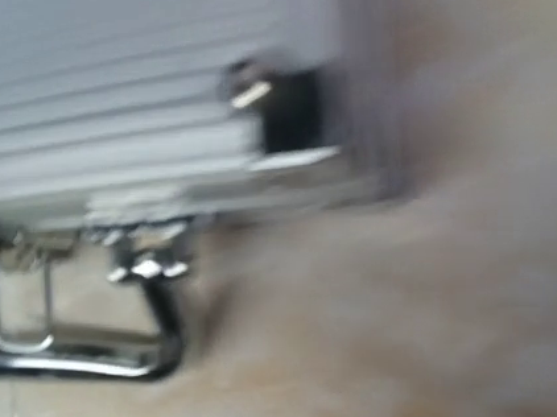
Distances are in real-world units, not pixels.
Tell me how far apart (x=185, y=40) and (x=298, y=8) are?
21mm

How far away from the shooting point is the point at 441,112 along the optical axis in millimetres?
164

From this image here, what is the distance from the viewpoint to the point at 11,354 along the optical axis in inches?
7.09

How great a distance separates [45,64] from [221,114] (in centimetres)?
4.0

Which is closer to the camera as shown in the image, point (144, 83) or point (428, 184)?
point (144, 83)

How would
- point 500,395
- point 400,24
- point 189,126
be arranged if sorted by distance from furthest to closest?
point 400,24
point 500,395
point 189,126

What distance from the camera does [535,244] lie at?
5.99 inches

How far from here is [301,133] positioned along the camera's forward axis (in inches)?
4.27

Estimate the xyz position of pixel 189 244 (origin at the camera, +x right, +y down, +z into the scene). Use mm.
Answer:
(-20, 8, 154)

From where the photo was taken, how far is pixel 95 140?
0.392 ft

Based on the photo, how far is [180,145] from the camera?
0.374 ft

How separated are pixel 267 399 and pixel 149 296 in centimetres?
4.0

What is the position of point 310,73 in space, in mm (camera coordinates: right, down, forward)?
(5, -22, 109)

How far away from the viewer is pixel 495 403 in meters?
0.15

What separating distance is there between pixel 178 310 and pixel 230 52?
0.225 feet

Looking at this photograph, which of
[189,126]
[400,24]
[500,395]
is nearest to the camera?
[189,126]

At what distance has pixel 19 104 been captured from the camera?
0.13m

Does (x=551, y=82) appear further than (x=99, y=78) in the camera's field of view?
Yes

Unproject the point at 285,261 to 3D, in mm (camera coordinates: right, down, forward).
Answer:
(2, 14, 170)

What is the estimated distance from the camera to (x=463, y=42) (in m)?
0.17

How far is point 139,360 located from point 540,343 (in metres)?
0.10

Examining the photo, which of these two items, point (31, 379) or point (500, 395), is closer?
point (500, 395)
